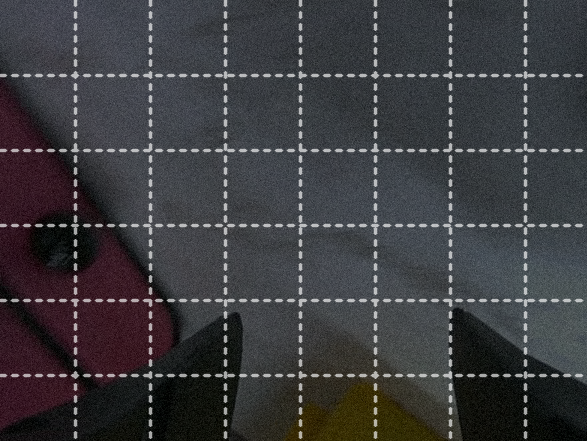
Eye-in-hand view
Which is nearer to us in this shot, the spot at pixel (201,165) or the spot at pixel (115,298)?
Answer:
the spot at pixel (201,165)
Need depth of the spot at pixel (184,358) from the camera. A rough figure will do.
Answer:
around 4 inches
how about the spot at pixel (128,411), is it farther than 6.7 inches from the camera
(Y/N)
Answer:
N
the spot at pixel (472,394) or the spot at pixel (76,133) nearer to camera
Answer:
the spot at pixel (472,394)
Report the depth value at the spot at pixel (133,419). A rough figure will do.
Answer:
around 3 inches
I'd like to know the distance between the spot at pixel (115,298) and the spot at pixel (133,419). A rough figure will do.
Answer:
around 8 inches
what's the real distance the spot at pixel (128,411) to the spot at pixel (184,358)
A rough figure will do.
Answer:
around 1 inch
